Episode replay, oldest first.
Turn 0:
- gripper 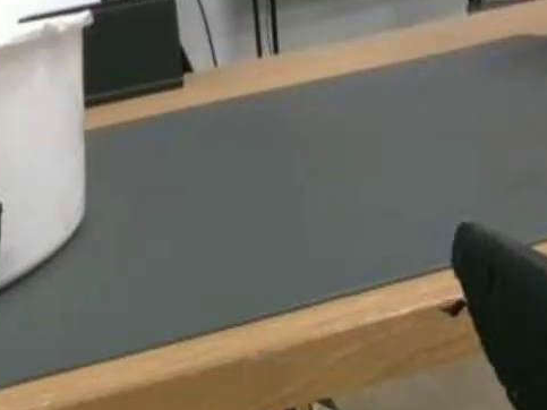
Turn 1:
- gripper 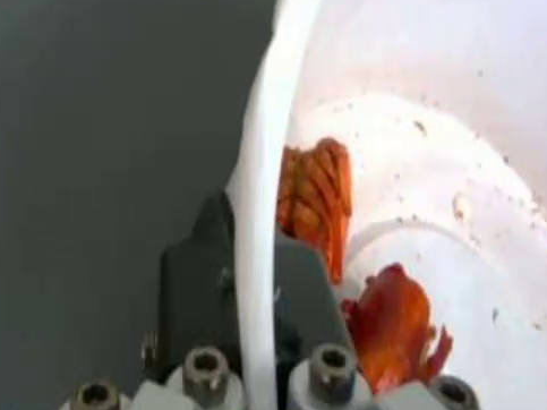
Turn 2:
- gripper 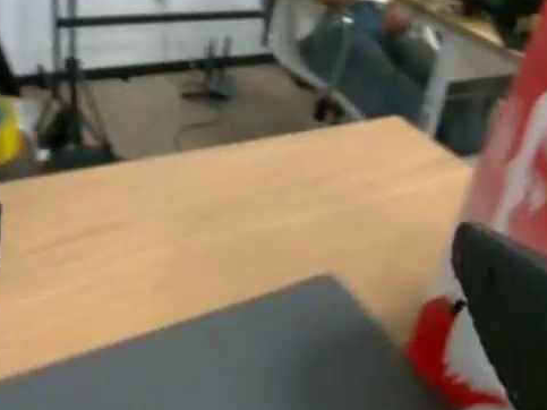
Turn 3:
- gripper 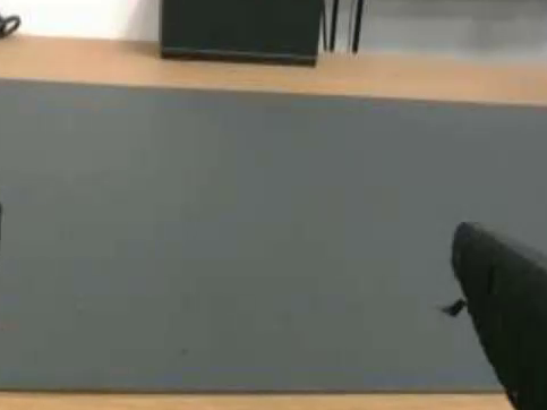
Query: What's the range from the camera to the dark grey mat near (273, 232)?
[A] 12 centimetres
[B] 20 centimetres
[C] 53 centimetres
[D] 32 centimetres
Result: D
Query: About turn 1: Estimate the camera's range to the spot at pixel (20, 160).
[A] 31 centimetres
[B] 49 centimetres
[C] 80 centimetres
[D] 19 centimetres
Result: D
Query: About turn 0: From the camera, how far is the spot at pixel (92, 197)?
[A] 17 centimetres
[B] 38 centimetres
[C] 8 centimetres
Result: B
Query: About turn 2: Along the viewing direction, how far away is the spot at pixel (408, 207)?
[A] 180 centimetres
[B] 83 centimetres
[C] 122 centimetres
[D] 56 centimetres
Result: B
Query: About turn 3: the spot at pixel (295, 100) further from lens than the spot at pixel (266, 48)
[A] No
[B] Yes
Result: A
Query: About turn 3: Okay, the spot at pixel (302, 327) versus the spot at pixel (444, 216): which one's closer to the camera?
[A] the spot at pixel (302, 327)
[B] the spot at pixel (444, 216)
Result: A
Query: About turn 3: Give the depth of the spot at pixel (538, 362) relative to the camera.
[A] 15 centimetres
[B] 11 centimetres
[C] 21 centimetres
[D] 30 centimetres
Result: B
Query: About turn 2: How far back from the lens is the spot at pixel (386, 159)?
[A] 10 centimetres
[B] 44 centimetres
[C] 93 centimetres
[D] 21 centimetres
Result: C
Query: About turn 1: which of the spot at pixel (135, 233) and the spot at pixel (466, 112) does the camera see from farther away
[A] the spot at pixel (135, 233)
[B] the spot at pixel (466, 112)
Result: B
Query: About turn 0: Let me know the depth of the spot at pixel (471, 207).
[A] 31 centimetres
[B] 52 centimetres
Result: A
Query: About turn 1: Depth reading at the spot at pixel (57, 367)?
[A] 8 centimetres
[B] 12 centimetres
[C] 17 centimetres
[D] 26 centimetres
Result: C
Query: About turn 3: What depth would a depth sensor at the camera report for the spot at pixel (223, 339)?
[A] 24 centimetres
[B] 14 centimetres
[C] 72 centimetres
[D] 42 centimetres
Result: A
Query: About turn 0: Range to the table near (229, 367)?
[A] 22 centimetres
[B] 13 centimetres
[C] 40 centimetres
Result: A
